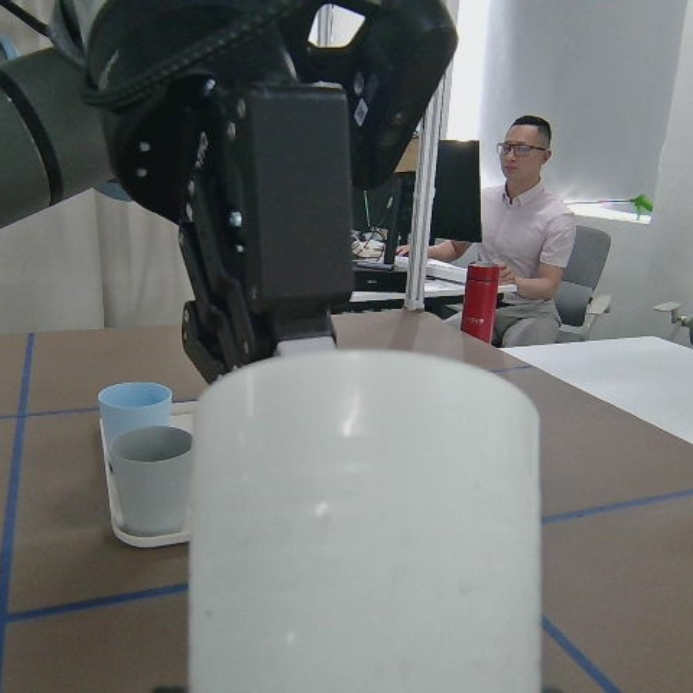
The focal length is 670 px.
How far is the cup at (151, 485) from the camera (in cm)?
61.5
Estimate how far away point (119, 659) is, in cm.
47.0
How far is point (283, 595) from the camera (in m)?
0.136
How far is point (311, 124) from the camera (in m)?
0.215
